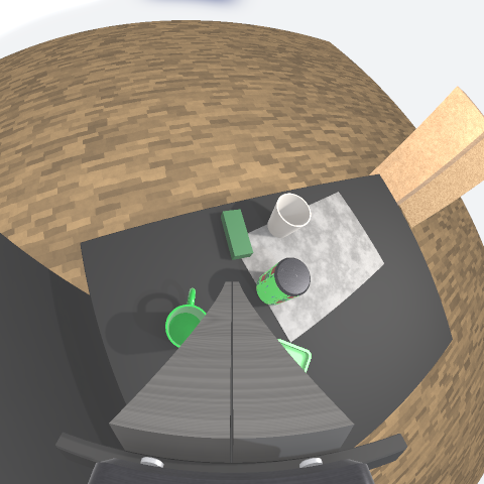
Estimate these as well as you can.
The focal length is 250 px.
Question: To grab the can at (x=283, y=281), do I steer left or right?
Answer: Right.

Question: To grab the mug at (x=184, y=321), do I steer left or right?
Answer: Left.

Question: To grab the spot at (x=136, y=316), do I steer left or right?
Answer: Left.

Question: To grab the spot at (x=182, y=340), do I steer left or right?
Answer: Left.

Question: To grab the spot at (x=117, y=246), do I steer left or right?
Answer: Left.

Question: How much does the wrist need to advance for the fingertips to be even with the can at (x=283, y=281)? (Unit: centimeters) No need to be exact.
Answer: Around 26 centimeters.

